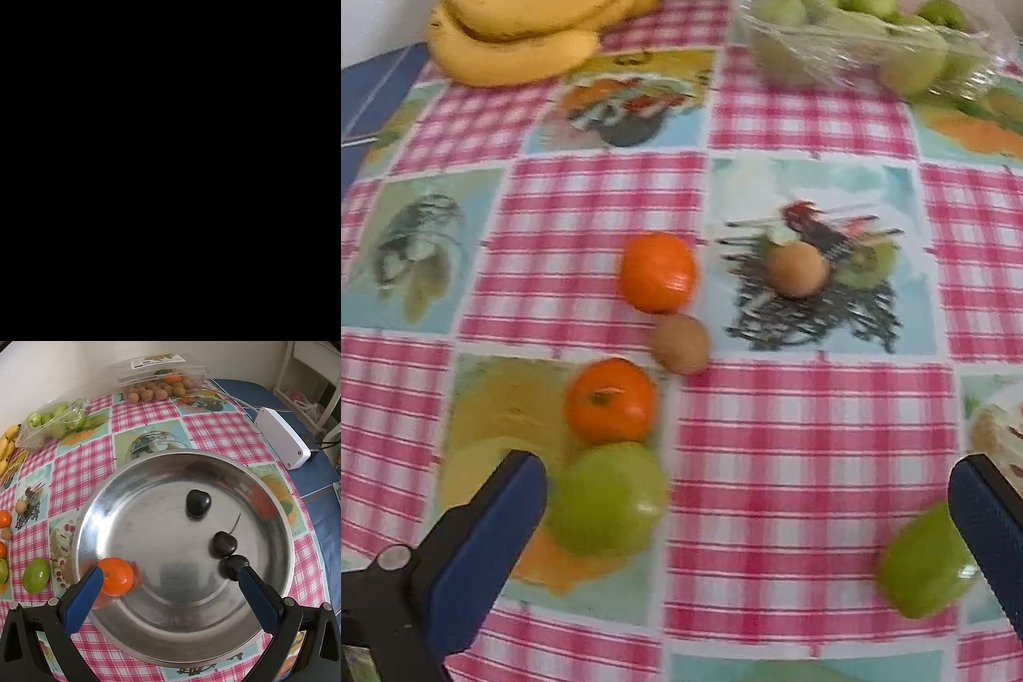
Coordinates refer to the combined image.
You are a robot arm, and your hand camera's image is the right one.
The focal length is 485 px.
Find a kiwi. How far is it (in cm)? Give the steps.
Pixel: (682, 343)
Opposite edges: (680, 314), (680, 376)
Span in the image = 376 - 314 = 62 px
Physical span ~ 2.6 cm
Distance from the camera = focal length * physical span / span in the image = 485 * 2.6 / 62 = 20.3 cm
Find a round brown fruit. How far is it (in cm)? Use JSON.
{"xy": [796, 269], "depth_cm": 21.7}
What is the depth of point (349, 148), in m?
0.31
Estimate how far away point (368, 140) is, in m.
0.31
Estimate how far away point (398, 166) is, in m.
0.28
